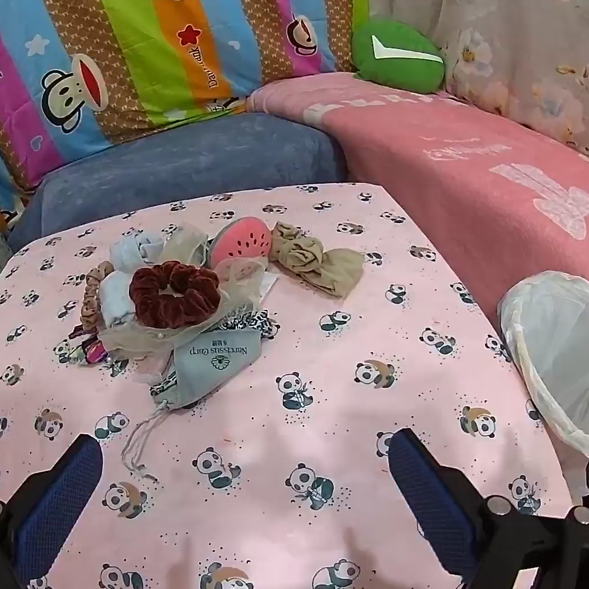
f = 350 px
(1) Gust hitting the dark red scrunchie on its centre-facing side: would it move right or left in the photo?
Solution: left
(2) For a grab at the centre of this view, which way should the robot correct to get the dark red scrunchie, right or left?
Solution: left
